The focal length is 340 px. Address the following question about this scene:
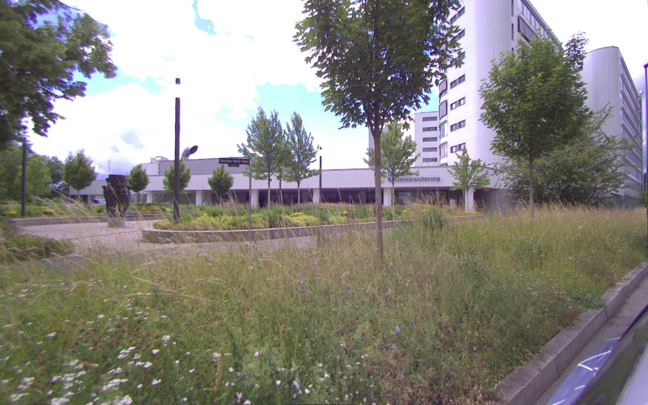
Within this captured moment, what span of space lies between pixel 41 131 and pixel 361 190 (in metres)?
45.2

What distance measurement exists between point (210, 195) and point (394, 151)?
4166cm

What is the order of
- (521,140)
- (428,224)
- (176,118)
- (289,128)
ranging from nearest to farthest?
(428,224) → (521,140) → (176,118) → (289,128)

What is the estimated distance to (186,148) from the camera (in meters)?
65.5

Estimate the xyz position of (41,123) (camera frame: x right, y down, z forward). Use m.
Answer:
(-9.12, -2.38, 10.98)

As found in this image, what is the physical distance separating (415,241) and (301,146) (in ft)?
55.6

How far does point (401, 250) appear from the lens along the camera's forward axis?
7.03 metres

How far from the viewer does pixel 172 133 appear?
43.3 ft

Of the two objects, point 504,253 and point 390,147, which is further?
point 390,147

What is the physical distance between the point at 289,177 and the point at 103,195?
12.3 metres

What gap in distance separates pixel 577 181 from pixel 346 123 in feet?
56.3

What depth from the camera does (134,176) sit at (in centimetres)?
3670

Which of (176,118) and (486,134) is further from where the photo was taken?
(486,134)

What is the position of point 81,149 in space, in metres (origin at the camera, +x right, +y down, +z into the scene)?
(-22.18, -4.44, 31.15)

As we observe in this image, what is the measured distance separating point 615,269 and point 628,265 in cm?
130

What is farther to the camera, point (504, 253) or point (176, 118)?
point (176, 118)

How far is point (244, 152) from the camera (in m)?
20.1

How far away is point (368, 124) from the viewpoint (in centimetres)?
613

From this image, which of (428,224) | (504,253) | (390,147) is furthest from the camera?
(390,147)

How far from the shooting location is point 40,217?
23354mm

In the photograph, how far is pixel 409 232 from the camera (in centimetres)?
903

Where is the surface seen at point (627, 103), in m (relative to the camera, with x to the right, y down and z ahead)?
(61.33, -18.25, 66.67)

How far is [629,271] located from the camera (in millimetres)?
6697
